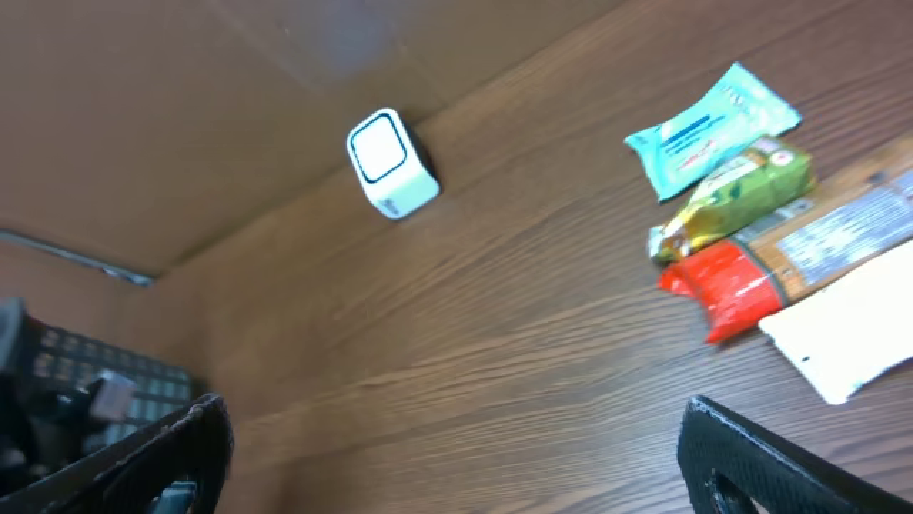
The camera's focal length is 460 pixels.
Measured against the claw, the package located at <765, 177> lies right.
Along the tool axis, the package located at <765, 177> sits beyond the tool tip by 297 mm.
